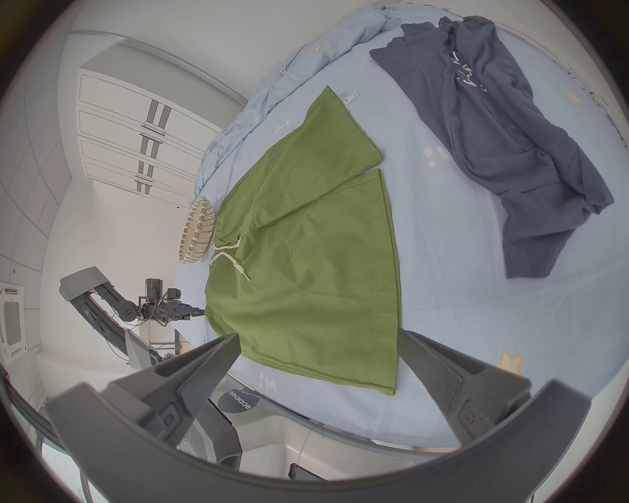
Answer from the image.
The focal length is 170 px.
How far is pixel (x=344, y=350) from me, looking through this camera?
~0.174 m

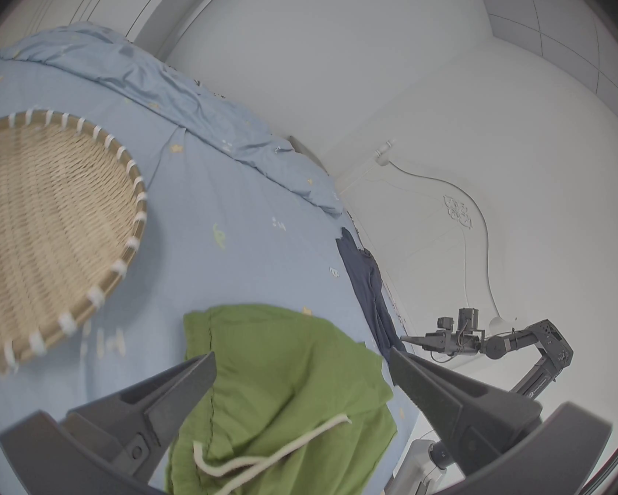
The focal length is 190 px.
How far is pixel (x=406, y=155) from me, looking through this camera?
~1.140 m

